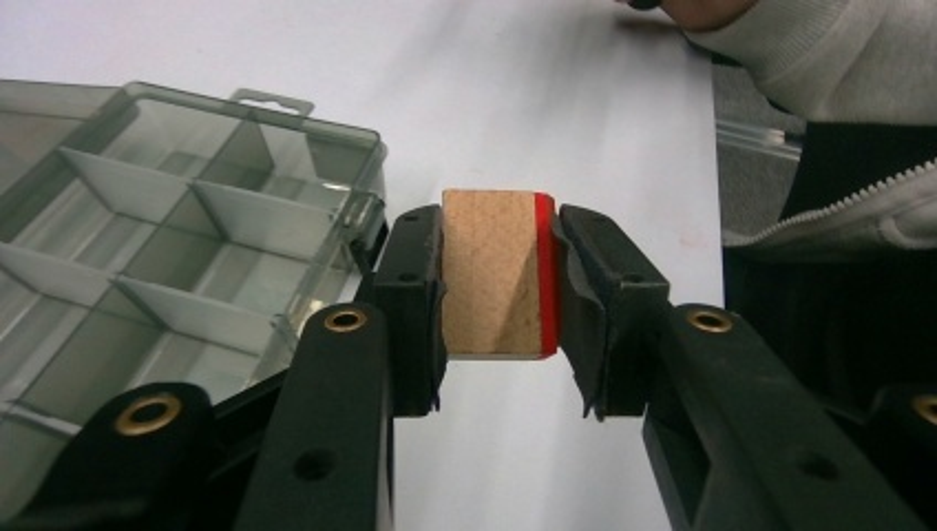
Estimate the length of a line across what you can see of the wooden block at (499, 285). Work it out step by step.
Actual size ~ 3.3 cm
Edges: (499, 191), (499, 357)
Size in pixels = 357 - 191 = 166 px
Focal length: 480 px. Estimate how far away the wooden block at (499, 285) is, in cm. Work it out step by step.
Distance = focal length * actual size / size in pixels = 480 * 3.3 / 166 = 9.5 cm
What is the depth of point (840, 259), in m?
0.270
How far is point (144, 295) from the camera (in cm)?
17.5
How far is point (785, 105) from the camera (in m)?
0.318
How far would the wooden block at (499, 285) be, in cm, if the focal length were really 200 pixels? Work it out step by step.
Distance = focal length * actual size / size in pixels = 200 * 3.3 / 166 = 4.0 cm
